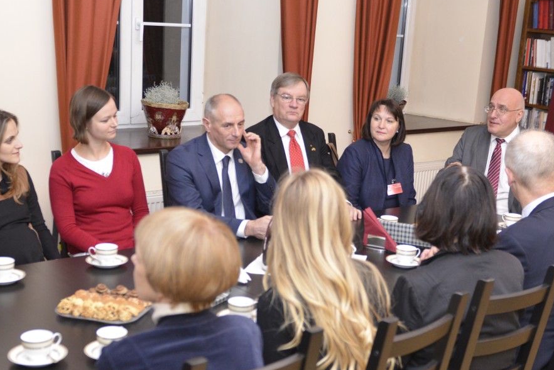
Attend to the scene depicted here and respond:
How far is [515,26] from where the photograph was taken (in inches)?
254

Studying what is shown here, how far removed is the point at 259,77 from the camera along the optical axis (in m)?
5.24

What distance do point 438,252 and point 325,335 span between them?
0.72 meters

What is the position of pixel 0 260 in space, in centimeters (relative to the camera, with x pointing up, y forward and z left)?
(-25, 258, 90)

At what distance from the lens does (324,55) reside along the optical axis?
17.5 ft

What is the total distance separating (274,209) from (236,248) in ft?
1.05

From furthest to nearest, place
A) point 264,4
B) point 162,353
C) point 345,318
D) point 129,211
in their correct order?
point 264,4 > point 129,211 > point 345,318 > point 162,353

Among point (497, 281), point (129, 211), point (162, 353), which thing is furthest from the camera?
point (129, 211)

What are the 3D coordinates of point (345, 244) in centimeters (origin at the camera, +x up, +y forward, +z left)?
(-15, 195, -17)

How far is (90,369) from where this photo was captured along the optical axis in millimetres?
1950

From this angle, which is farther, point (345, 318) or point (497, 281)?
point (497, 281)

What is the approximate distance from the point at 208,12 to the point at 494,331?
3.67m

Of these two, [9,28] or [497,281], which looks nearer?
[497,281]

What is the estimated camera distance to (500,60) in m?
6.32

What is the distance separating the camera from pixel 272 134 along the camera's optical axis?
4163 millimetres

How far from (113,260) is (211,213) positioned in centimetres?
96

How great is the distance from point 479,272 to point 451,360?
0.28 m

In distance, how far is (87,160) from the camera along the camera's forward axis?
346 centimetres

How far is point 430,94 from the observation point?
6758 mm

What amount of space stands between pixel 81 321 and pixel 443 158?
4.53 m

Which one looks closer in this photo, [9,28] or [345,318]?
[345,318]

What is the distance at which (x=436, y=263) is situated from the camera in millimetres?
2275

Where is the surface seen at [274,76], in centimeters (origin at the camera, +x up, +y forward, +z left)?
(69, 519, 1)
